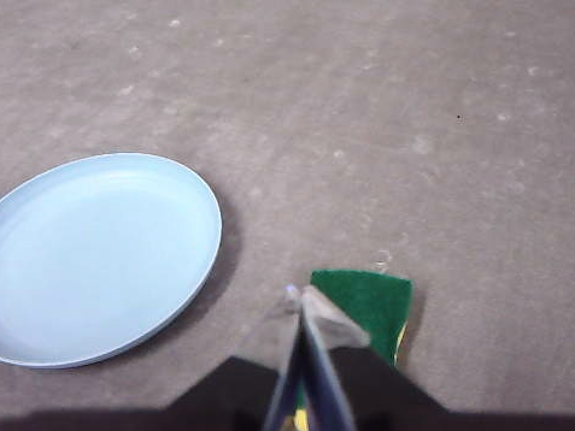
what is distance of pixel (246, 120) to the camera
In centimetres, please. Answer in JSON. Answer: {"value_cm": 54}
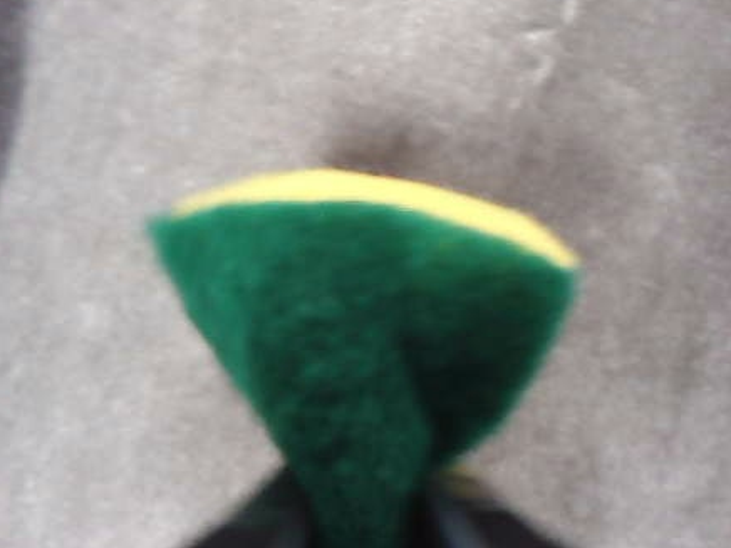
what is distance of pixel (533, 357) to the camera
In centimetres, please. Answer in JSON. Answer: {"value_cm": 14}
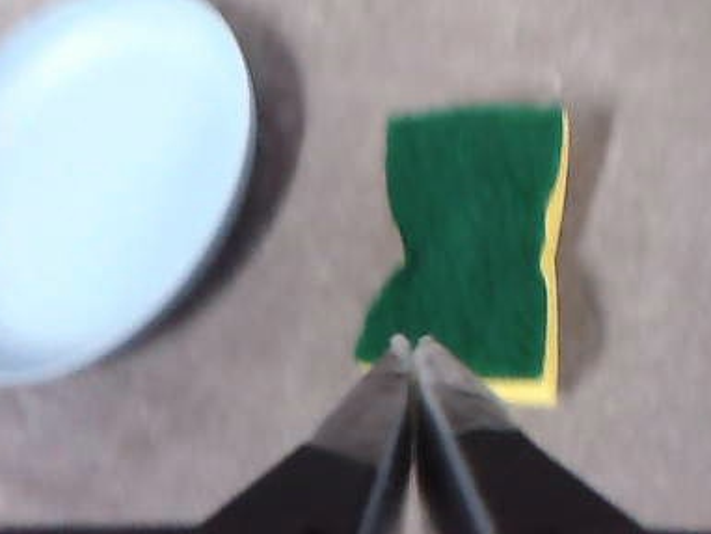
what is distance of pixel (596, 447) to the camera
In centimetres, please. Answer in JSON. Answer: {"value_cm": 28}
